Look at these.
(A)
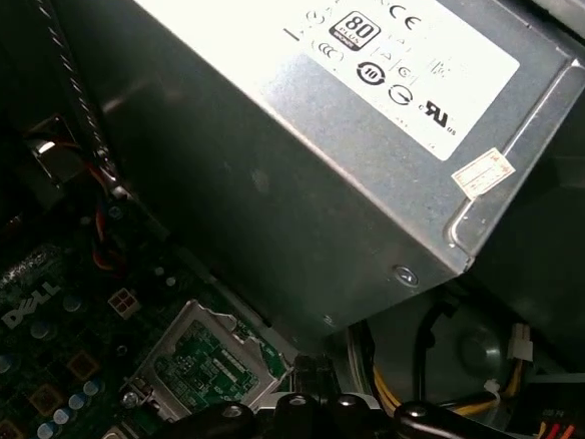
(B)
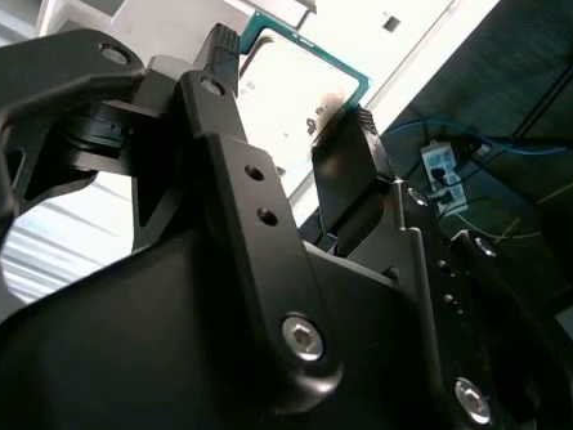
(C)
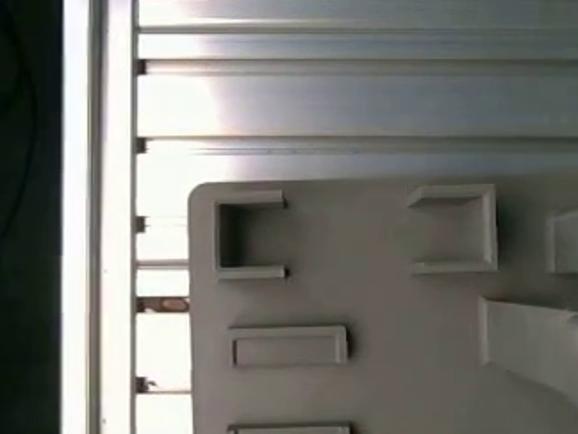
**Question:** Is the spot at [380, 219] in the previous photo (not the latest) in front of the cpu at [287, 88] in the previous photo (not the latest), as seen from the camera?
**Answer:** Yes

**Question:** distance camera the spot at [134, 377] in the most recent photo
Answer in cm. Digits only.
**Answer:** 34.9

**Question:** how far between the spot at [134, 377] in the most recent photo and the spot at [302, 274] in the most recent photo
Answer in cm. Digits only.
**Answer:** 9.8

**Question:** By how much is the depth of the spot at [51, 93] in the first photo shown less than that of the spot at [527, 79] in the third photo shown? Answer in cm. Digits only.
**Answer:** 18.5

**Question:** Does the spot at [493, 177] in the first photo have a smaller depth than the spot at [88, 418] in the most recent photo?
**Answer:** Yes

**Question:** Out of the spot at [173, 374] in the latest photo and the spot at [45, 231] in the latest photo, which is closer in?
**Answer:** spot at [173, 374] in the latest photo

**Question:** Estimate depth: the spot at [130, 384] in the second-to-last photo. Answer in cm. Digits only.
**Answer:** 6.1

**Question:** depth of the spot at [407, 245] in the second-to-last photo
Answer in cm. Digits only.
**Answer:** 11.2

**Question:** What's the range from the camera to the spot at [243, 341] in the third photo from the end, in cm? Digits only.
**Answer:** 20.2

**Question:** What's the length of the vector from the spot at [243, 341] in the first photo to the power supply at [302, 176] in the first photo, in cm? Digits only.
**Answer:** 13.5

